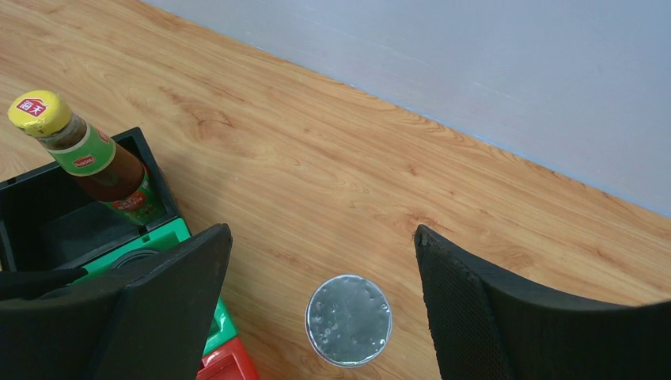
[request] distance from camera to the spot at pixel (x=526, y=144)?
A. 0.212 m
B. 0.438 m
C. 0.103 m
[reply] B. 0.438 m
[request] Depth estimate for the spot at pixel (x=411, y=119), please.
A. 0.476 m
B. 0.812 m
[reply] A. 0.476 m
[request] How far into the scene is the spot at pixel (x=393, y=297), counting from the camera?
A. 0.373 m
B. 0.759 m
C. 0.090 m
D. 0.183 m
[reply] A. 0.373 m
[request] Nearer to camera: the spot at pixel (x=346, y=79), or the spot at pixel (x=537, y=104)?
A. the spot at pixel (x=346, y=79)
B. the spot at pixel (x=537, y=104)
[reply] B. the spot at pixel (x=537, y=104)
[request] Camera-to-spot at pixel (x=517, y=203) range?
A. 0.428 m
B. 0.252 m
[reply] A. 0.428 m
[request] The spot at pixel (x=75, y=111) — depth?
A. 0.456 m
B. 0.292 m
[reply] A. 0.456 m
